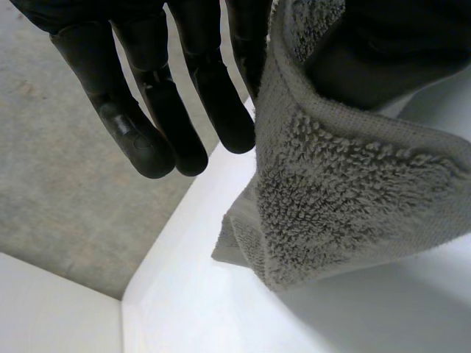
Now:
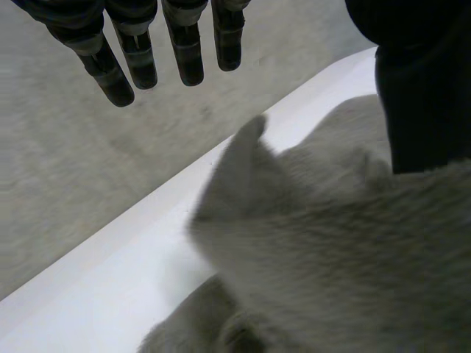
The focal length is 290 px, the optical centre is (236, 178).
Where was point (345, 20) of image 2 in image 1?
out of view
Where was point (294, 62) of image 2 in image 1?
out of view
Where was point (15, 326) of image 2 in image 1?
[209, 193]
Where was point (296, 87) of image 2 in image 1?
out of view
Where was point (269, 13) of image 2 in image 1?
out of view
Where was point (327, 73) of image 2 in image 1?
out of view
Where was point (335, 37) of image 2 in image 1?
out of view
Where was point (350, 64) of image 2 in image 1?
out of view
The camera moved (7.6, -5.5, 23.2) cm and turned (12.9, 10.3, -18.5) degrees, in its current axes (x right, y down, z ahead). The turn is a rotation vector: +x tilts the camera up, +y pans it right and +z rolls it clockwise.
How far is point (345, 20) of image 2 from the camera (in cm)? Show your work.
Same point in image 1: out of view, so can't triangulate
Estimated depth ≈ 83.5 cm
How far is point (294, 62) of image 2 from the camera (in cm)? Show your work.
Same point in image 1: out of view, so can't triangulate
Estimated depth ≈ 74.3 cm
